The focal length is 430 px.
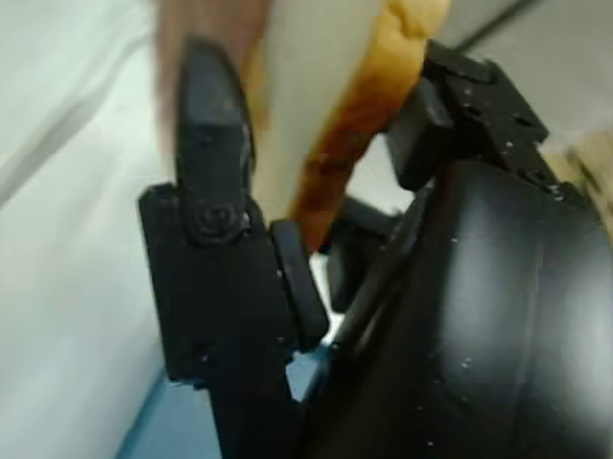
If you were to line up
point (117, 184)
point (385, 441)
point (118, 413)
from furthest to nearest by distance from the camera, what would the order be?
1. point (117, 184)
2. point (118, 413)
3. point (385, 441)

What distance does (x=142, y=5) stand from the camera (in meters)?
0.304

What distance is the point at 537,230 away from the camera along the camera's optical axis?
7.0 centimetres

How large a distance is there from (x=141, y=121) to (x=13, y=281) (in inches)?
4.68

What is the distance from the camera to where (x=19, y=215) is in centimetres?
19.3

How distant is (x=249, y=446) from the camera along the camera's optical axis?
0.067m

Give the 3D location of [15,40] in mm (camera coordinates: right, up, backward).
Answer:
(-149, 96, -230)

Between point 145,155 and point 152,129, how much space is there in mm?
20

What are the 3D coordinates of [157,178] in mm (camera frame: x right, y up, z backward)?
(-84, 28, -249)

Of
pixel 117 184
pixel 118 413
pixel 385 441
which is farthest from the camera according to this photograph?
pixel 117 184

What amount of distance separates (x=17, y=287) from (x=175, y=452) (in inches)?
3.85

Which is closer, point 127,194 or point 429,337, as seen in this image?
point 429,337

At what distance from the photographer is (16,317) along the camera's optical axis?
0.573 ft

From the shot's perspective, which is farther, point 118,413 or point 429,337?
point 118,413

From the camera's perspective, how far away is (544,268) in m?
0.066

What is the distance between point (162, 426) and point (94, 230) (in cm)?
9.9

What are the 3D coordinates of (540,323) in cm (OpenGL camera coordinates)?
(3.4, -1.4, -6.0)

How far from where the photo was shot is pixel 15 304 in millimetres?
176

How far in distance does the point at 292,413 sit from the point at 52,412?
146 millimetres

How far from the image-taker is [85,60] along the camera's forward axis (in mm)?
253

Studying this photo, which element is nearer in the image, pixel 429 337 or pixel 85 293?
pixel 429 337

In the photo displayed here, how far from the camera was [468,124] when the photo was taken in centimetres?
9.5

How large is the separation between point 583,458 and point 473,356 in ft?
0.062
